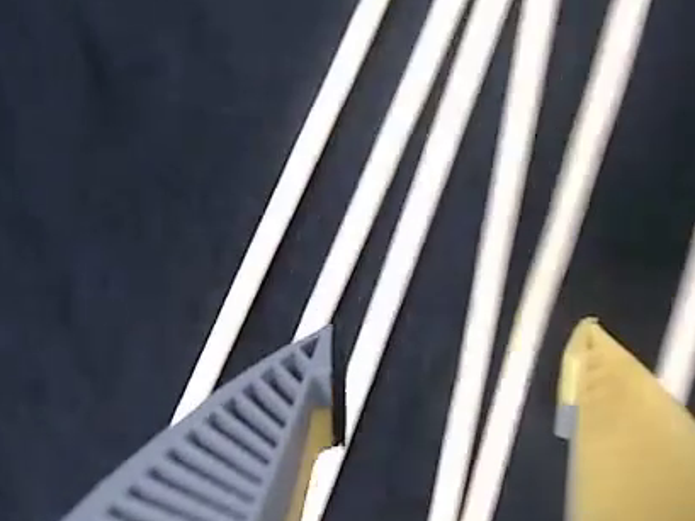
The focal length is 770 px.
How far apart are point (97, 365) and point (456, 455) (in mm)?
89

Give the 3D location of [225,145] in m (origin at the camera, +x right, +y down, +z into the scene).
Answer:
(-0.029, -0.027, 0.184)

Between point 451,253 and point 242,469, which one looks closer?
point 242,469

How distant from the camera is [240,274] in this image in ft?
0.608

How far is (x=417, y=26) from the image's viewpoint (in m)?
0.174

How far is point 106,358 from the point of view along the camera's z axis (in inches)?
7.57

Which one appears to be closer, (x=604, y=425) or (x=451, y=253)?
(x=604, y=425)

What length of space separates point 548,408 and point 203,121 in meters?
0.105

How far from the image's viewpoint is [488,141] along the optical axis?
0.568ft

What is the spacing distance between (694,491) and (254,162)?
12.3 cm

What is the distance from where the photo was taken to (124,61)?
0.186 m

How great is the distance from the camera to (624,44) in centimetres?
16.3

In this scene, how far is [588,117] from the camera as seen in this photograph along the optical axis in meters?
0.165

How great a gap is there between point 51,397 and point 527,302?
11.8 cm

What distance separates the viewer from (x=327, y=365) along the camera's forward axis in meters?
0.126

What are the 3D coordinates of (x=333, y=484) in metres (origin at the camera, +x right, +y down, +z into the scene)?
(-0.003, 0.054, 0.186)

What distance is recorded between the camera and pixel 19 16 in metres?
0.190

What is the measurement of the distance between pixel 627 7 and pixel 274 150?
8.5 cm

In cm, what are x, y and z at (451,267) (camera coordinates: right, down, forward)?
(2.4, 0.2, 17.7)

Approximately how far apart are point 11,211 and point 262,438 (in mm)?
117
